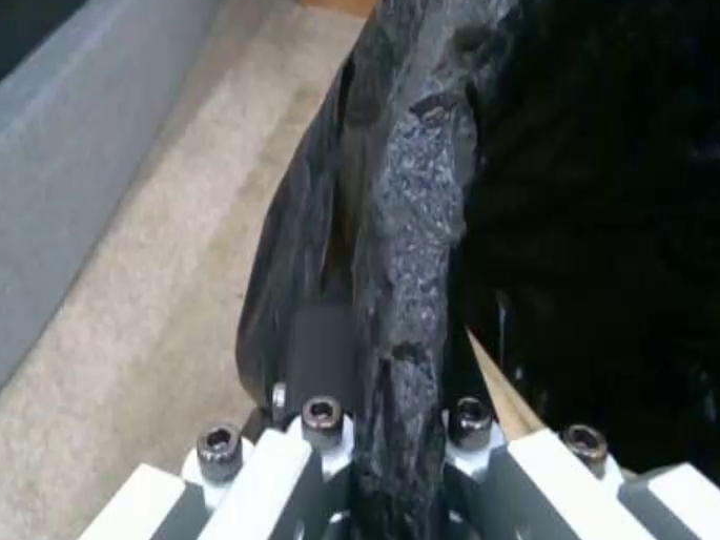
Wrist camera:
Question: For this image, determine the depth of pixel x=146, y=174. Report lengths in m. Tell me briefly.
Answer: Around 0.713 m.

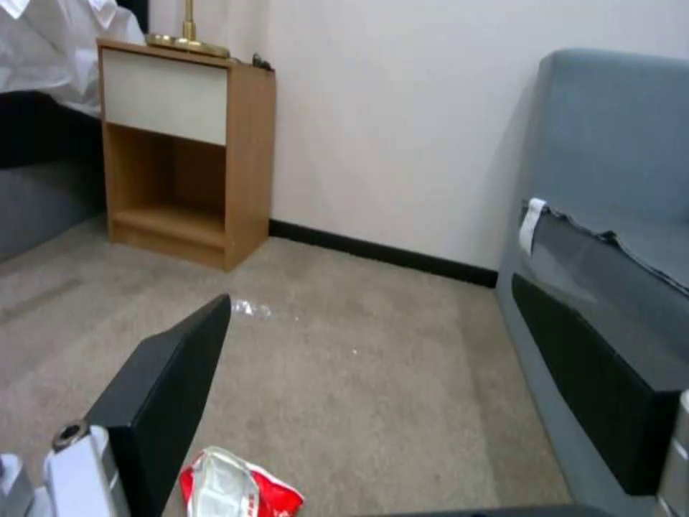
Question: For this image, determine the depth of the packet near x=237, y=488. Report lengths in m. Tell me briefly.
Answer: Around 0.455 m.

